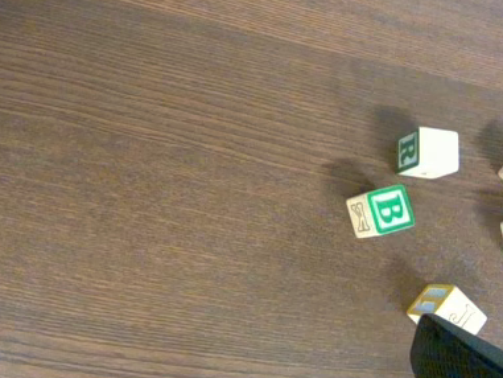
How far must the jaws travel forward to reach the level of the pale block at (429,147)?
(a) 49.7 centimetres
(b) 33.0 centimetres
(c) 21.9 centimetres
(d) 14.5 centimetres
c
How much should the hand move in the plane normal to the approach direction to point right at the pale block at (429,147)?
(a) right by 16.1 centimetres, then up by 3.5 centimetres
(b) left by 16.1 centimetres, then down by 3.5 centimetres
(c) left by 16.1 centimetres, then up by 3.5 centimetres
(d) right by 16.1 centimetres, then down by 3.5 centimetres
d
